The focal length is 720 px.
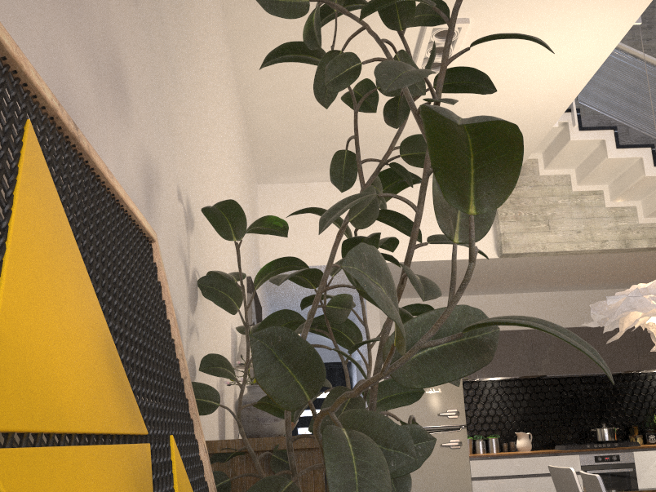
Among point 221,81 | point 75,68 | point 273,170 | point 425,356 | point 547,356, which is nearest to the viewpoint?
point 425,356

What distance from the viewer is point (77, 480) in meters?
0.63

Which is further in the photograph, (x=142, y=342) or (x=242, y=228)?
(x=242, y=228)

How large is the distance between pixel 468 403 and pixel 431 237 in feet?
23.5

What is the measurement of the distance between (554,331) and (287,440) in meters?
0.95

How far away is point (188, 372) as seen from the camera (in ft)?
4.71

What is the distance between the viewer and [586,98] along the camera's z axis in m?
6.08

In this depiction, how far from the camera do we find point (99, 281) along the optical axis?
936mm

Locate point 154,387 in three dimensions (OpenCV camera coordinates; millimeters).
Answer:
(-266, 218, 1102)

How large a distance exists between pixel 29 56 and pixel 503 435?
7955 millimetres

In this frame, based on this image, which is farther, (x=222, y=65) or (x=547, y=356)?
(x=547, y=356)

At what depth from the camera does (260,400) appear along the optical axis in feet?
7.72

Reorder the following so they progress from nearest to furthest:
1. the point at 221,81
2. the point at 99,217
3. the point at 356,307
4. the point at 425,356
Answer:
the point at 99,217 < the point at 425,356 < the point at 221,81 < the point at 356,307

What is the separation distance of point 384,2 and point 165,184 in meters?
0.84

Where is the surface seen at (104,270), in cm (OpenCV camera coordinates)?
(-31, 3, 99)

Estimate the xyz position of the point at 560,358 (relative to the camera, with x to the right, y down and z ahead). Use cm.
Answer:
(264, 128, 812)

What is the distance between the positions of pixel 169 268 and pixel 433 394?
5.98m

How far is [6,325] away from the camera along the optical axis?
561 millimetres

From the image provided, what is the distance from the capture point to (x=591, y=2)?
14.0 ft

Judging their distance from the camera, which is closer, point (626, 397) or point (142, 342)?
point (142, 342)

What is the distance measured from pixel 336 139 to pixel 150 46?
13.5 feet

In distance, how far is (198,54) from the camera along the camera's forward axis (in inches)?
116

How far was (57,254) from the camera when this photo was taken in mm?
761
